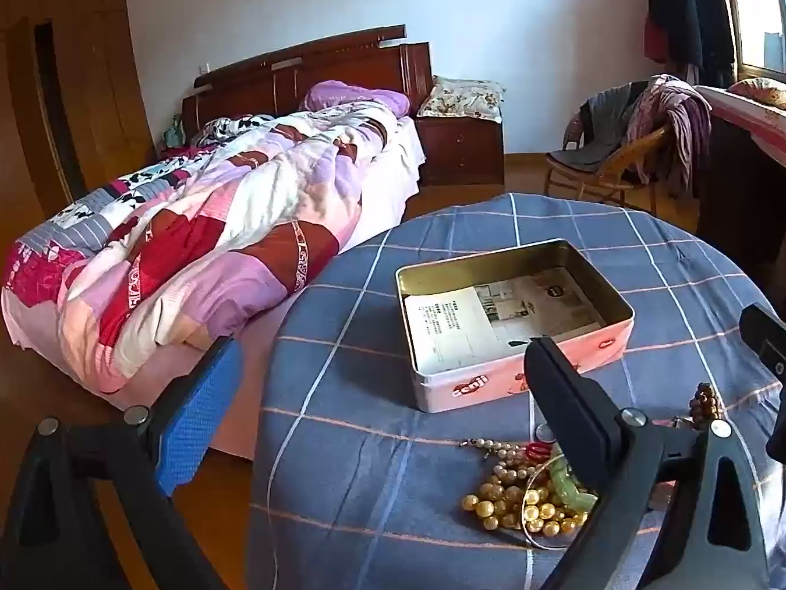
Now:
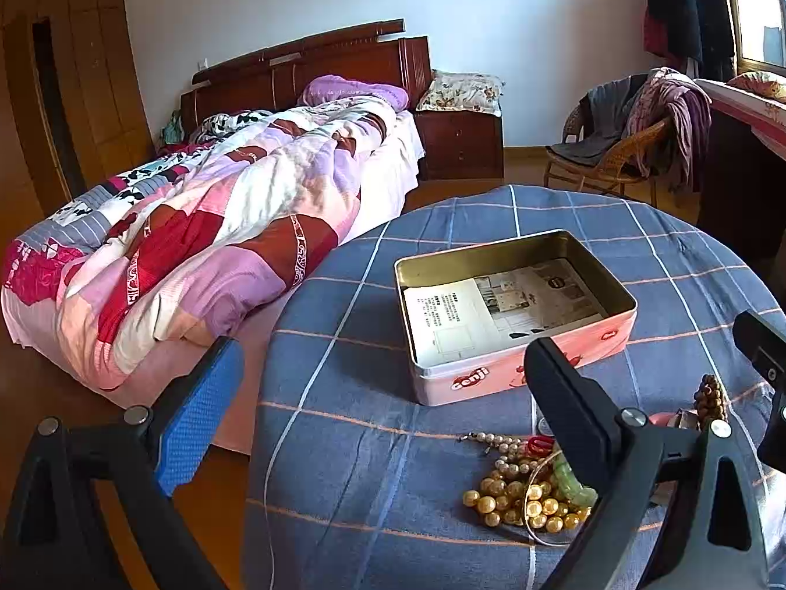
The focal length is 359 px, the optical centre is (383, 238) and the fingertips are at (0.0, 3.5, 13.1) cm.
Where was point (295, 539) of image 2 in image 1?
[297, 542]
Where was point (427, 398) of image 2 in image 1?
[428, 405]
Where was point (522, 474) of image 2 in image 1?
[520, 479]
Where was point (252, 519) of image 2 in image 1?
[256, 523]
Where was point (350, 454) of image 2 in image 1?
[352, 459]
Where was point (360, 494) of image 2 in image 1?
[362, 499]
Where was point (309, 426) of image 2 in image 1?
[311, 432]
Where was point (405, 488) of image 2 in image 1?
[406, 493]
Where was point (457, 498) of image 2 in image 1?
[456, 503]
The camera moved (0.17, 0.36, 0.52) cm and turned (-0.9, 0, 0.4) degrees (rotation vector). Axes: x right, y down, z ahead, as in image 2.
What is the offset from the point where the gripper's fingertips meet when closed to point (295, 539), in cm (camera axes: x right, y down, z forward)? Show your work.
Match in image 1: (297, 542)
Lens distortion: too large to triangulate
Estimated depth ~ 15.6 cm
Right of the camera ~ -5.3 cm
Down from the camera ~ 18.2 cm
From the fingertips = (right, down, depth) - fingertips = (-5.3, 18.2, 15.6) - (0.0, 3.5, 13.1) = (-5.3, 14.7, 2.5) cm
Between the fingers? no
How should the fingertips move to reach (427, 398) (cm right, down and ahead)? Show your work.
Match in image 1: (428, 405)
Lens distortion: small
With the camera's turn undone = (428, 405) rotated by (0.9, 0, -0.4) degrees = (429, 398)
Shift in x = 429 - 427 = 2 px, too small to triangulate
Estimated depth ~ 24.8 cm
Right of the camera ~ 3.3 cm
Down from the camera ~ 11.9 cm
From the fingertips = (right, down, depth) - fingertips = (3.3, 11.9, 24.8) - (0.0, 3.5, 13.1) = (3.3, 8.4, 11.7) cm
Between the fingers? no
